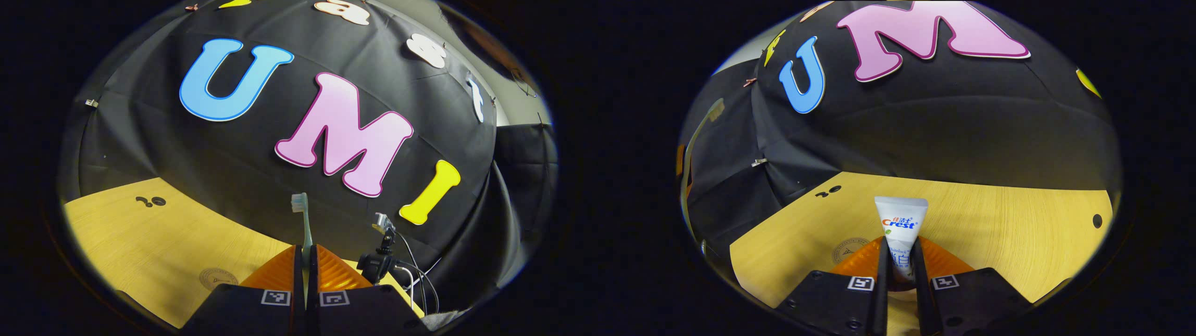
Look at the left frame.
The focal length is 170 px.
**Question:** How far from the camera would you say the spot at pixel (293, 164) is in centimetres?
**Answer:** 44.8 cm.

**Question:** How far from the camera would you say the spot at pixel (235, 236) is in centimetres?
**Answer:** 48.9 cm.

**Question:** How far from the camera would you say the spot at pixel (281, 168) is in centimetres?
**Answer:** 45.7 cm.

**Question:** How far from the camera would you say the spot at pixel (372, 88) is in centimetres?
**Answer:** 41.4 cm.

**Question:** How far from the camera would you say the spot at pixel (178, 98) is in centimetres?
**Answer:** 38.3 cm.

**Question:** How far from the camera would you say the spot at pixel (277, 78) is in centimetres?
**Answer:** 39.3 cm.

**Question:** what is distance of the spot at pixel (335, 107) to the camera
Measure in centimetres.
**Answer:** 41.7 cm.

